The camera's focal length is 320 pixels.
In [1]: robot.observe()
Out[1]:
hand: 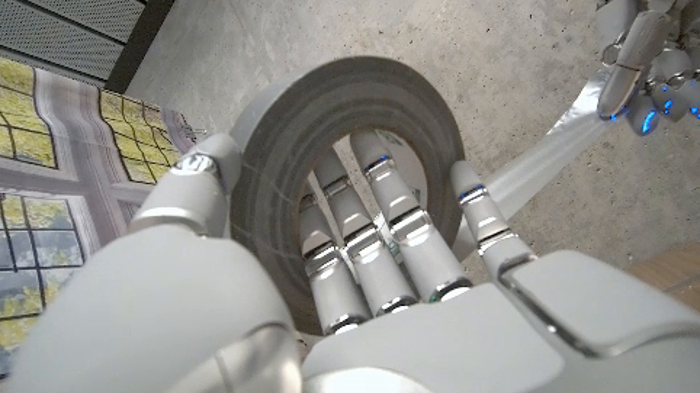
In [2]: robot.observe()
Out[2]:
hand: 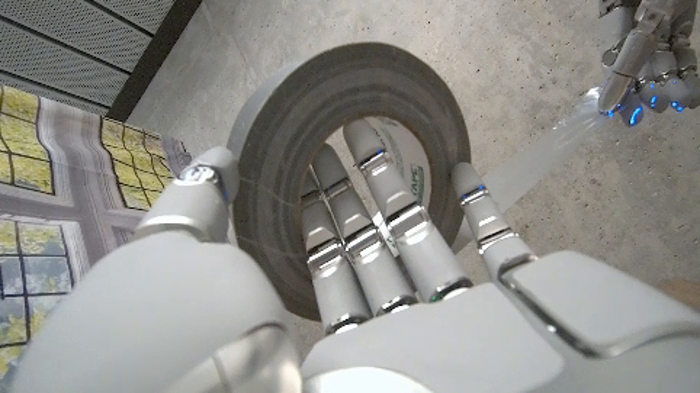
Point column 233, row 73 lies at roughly 1203 mm from the camera.
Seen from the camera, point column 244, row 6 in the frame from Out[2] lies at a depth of 1213 mm.
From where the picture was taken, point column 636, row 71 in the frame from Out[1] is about 210 mm away.
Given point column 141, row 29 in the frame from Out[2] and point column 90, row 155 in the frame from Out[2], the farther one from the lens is point column 141, row 29 in the frame from Out[2].
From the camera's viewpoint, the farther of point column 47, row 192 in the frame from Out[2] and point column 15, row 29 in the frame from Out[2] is point column 15, row 29 in the frame from Out[2].
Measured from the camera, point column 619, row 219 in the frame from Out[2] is 572 mm away.
